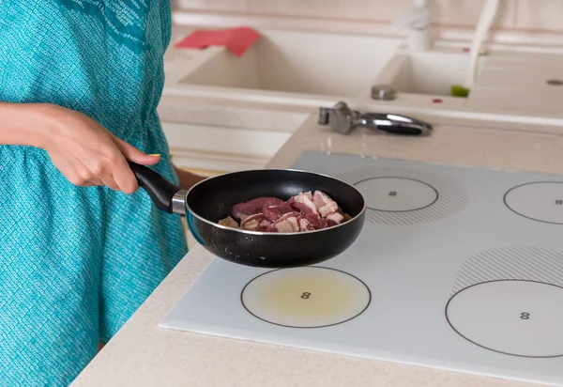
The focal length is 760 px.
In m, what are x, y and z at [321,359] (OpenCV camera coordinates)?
(0.04, 0.15, 0.68)

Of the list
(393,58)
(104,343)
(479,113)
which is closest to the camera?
(104,343)

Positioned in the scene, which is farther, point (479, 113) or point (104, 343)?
point (479, 113)

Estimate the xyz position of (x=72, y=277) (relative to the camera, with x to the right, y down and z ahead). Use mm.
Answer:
(-253, 102, 919)

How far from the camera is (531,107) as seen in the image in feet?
4.52

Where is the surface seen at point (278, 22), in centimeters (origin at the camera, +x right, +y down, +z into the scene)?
(-1, -43, 189)

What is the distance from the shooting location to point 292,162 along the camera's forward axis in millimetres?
1133

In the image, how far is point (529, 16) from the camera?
5.62 feet

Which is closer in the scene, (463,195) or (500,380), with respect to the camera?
(500,380)

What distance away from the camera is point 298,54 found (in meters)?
1.88

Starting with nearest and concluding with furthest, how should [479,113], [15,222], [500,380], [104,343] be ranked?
[500,380], [15,222], [104,343], [479,113]

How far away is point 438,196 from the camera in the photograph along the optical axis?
3.33 ft

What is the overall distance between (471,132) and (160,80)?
0.53 meters

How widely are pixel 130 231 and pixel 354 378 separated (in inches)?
17.8

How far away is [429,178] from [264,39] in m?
0.92

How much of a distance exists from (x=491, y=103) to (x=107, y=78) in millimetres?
759

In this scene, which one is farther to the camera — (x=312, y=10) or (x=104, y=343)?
(x=312, y=10)

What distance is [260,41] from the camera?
189cm

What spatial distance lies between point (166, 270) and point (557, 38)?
1.11 m

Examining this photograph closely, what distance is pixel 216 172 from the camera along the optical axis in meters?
1.48

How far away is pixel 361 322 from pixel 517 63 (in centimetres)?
108

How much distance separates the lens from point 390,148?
119cm

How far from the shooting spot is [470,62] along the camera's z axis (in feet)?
5.38
